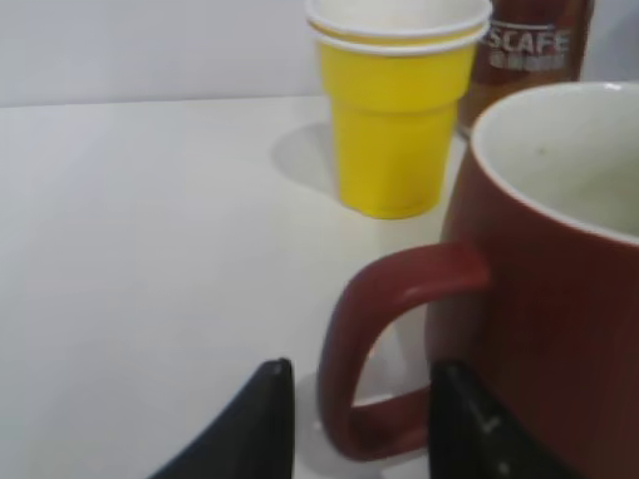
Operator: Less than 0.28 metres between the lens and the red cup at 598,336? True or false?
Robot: True.
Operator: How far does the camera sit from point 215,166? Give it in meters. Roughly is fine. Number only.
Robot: 0.31
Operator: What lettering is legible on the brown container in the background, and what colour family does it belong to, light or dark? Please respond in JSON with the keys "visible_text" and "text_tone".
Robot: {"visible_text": "SCAFE", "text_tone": "light"}
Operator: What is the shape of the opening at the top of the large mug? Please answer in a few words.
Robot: Round
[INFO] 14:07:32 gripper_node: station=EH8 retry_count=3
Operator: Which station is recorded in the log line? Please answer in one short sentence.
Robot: The recorded station is EH8.
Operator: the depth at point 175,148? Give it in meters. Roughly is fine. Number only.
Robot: 0.32
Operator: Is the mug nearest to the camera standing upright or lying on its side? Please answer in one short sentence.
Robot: The mug is standing upright.
